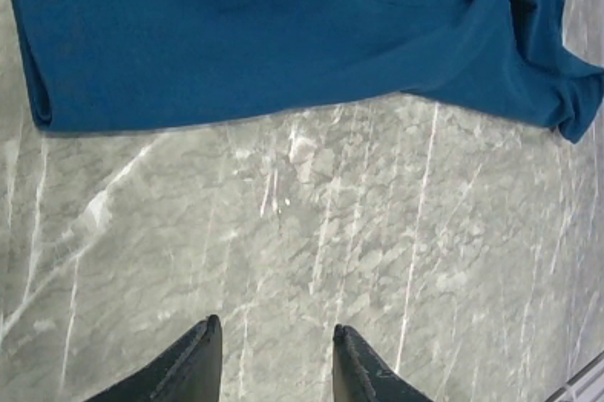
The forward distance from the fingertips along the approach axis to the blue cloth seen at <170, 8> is 0.193 metres.
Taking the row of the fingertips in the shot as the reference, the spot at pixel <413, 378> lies below it.
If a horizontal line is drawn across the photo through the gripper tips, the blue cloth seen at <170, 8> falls above it.
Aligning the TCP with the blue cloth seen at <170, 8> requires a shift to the left.
